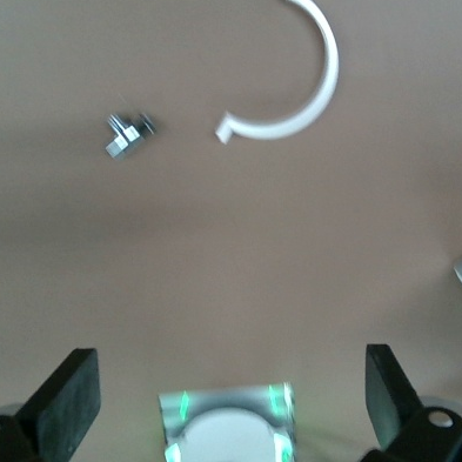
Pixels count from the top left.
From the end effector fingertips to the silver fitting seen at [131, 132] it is 38.9 cm.
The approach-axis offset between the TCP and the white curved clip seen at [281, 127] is 36.6 cm.
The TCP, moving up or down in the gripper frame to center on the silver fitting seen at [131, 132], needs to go 9.1 cm up.
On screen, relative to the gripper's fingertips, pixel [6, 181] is higher.
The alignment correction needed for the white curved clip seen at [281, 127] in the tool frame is 3.0 cm right and 9.6 cm up.
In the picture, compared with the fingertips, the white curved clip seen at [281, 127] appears higher.
